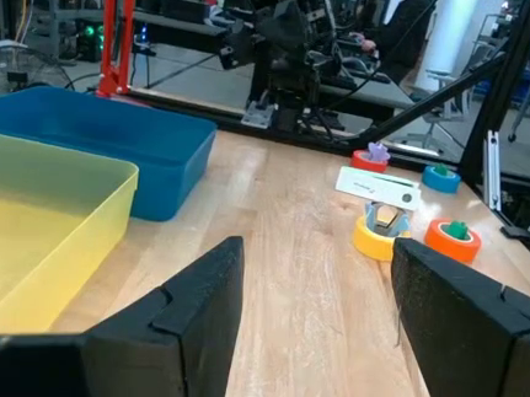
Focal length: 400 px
(1) In the left-right direction, how far is the yellow tape roll at (371, 243) from the fingers in millimeters? A rough figure will do.
Solution: right 92mm
(2) If you want to line up with the yellow bin at (6, 207), is it a left or a right move?
Solution: left
(3) fingertips to the yellow bin at (6, 207), forward component along the approach axis only in millimeters? A rough figure will do.
Solution: around 259mm
(4) Would moving the gripper 700mm in its pointing direction leave it still before the yellow tape roll at (371, 243)?
Solution: nope
